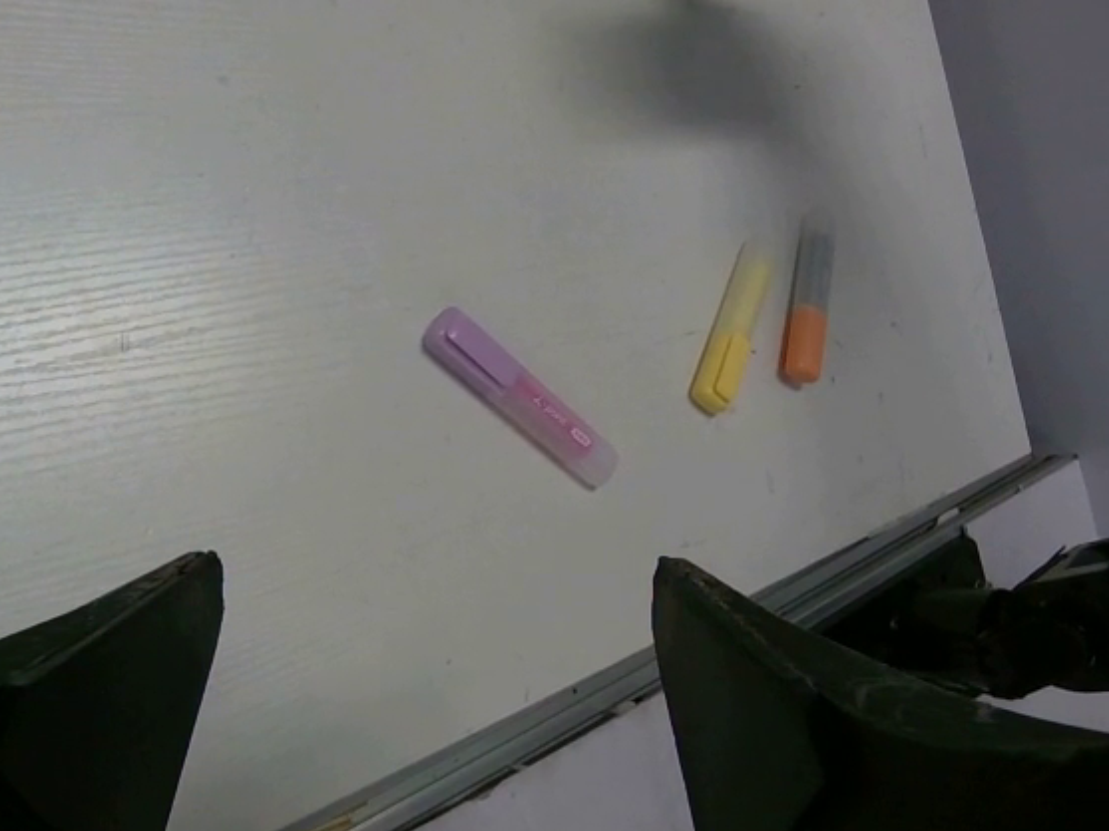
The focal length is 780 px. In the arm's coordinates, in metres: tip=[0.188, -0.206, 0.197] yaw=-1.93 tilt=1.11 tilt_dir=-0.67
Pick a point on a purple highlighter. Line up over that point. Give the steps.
Purple highlighter: at (456, 339)
Going straight down, the gripper lands at: (204, 581)
Offset right in the image ≈ 0.101 m
Offset up in the image ≈ 0.109 m
Image right, in the arm's axes = (cos(yaw), sin(yaw)) = (cos(-1.93), sin(-1.93)) = (-0.352, -0.936)
Image up, in the arm's axes = (-sin(yaw), cos(yaw)) = (0.936, -0.352)
Move = offset right * image right + offset up * image up = 0.101 * (-0.352, -0.936) + 0.109 * (0.936, -0.352) = (0.066, -0.133) m
Target = tip + move = (0.188, -0.206) + (0.066, -0.133) = (0.254, -0.339) m
Distance to move = sqrt(0.066^2 + (-0.133)^2) = 0.148 m
Lined up already (within 0.02 m)? 0.148 >= 0.02, so no
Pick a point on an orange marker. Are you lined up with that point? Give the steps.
Orange marker: at (809, 299)
Going straight down, the gripper lands at: (204, 581)
Offset right in the image ≈ 0.349 m
Offset up in the image ≈ 0.176 m
Image right, in the arm's axes = (cos(yaw), sin(yaw)) = (cos(-1.93), sin(-1.93)) = (-0.352, -0.936)
Image up, in the arm's axes = (-sin(yaw), cos(yaw)) = (0.936, -0.352)
Move = offset right * image right + offset up * image up = 0.349 * (-0.352, -0.936) + 0.176 * (0.936, -0.352) = (0.042, -0.389) m
Target = tip + move = (0.188, -0.206) + (0.042, -0.389) = (0.230, -0.595) m
Distance to move = sqrt(0.042^2 + (-0.389)^2) = 0.391 m
Lined up (within 0.02 m)? 0.391 >= 0.02, so no
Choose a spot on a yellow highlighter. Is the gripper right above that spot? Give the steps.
Yellow highlighter: at (725, 353)
Going straight down, the gripper lands at: (204, 581)
Offset right in the image ≈ 0.276 m
Offset up in the image ≈ 0.130 m
Image right, in the arm's axes = (cos(yaw), sin(yaw)) = (cos(-1.93), sin(-1.93)) = (-0.352, -0.936)
Image up, in the arm's axes = (-sin(yaw), cos(yaw)) = (0.936, -0.352)
Move = offset right * image right + offset up * image up = 0.276 * (-0.352, -0.936) + 0.130 * (0.936, -0.352) = (0.025, -0.304) m
Target = tip + move = (0.188, -0.206) + (0.025, -0.304) = (0.213, -0.510) m
Distance to move = sqrt(0.025^2 + (-0.304)^2) = 0.305 m
Lined up (within 0.02 m)? 0.305 >= 0.02, so no
